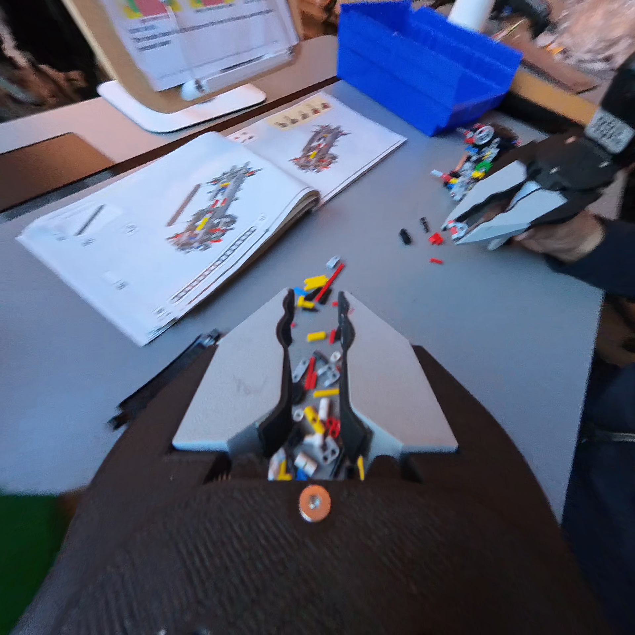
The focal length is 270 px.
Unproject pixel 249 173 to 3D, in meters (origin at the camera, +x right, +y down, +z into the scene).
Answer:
(-0.086, -0.182, 0.337)

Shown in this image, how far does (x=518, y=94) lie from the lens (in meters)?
0.56

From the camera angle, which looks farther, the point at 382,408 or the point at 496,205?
the point at 496,205

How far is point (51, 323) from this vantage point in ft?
0.78

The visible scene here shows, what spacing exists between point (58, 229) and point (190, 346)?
0.20 m

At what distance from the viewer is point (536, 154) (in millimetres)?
271

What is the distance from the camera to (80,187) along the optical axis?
12.70 inches

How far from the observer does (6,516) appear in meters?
0.13

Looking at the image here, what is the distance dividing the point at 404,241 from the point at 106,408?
0.35 m

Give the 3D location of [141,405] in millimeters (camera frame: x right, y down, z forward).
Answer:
(-138, 69, 209)

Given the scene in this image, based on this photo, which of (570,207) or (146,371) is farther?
(570,207)

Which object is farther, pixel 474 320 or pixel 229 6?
pixel 229 6

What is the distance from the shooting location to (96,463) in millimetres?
193

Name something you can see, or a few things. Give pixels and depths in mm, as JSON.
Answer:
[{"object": "partly built model", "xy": [474, 161], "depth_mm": 454}, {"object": "blue bin", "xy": [422, 65], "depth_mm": 437}, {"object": "open instruction booklet", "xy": [154, 223], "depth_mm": 298}]

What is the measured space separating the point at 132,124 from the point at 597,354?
1.76 m

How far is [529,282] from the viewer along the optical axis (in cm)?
34.6

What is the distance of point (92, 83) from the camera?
4.777ft
